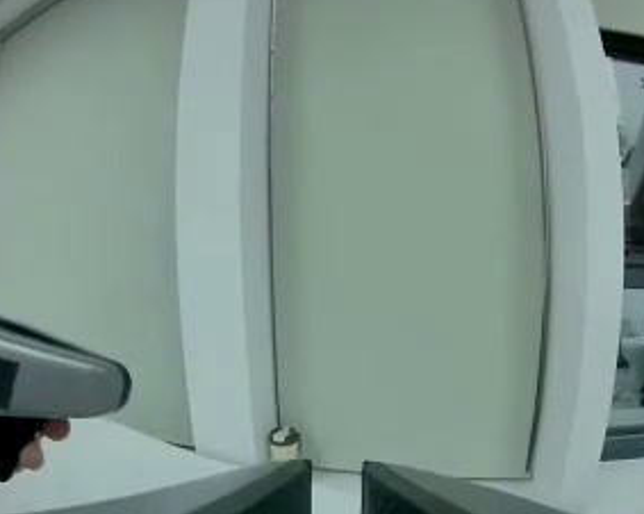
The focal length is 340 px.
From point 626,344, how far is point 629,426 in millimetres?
333

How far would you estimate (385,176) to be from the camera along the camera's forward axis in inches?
36.89

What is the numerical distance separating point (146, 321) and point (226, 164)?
62.0 cm

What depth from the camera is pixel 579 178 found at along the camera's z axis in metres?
0.67

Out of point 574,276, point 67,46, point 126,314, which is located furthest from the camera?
point 67,46

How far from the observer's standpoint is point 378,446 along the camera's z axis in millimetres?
918

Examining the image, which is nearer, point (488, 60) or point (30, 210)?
point (488, 60)

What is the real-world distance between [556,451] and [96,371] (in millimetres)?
1000

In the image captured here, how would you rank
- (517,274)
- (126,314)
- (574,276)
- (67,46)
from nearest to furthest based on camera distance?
(574,276) → (517,274) → (126,314) → (67,46)

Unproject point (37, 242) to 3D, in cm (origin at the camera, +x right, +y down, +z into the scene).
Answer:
(-124.9, -9.9, 129.2)

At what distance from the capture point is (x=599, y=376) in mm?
615

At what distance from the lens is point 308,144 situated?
3.265ft

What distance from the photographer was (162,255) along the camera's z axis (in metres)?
1.10

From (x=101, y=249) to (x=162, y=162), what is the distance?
0.41 m

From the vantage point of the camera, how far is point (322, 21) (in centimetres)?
99.9

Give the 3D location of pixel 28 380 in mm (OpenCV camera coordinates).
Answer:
(-122, 47, 112)

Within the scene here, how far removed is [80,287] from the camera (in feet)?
3.97

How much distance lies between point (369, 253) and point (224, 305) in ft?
1.38

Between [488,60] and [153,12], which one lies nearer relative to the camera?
[488,60]

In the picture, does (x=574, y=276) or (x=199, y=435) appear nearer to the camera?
(x=574, y=276)

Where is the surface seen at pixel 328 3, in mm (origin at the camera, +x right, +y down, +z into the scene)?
(13, -816, 995)

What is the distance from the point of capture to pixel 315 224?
983 millimetres

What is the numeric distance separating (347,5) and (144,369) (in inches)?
54.78
